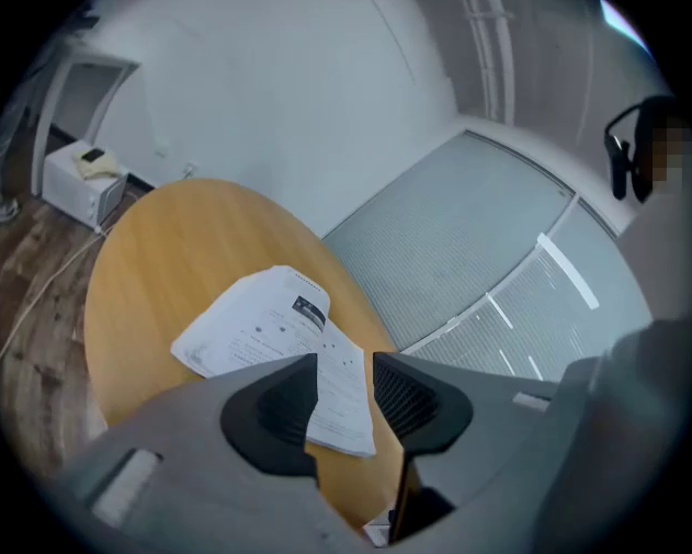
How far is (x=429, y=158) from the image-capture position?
1.191m

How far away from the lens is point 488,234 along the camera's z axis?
0.804m

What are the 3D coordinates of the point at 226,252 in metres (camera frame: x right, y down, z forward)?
(-0.215, -0.043, 0.259)

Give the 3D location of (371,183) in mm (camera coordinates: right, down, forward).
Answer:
(227, -837, 1361)

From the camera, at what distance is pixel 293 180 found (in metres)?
1.157

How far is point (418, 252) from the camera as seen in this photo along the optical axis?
99.8cm

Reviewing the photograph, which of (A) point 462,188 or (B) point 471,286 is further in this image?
(A) point 462,188

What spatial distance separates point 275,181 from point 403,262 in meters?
1.118

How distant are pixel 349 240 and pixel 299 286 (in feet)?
3.409

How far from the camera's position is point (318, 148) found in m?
1.046

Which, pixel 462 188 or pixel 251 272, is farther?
pixel 462 188

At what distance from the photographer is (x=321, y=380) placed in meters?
0.249

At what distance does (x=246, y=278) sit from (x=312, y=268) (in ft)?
0.982

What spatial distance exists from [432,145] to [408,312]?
1.544 metres

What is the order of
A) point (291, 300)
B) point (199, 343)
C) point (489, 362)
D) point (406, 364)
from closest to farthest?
point (406, 364), point (199, 343), point (291, 300), point (489, 362)

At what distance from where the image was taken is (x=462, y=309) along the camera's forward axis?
770 millimetres

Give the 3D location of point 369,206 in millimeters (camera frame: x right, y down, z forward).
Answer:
(195, -593, 1327)

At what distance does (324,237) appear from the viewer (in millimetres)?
1518

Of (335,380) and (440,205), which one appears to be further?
(440,205)

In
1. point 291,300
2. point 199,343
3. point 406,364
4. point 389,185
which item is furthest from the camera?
point 389,185

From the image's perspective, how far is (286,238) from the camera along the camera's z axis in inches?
20.81

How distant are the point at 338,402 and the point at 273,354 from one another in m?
0.156

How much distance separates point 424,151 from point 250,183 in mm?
1549
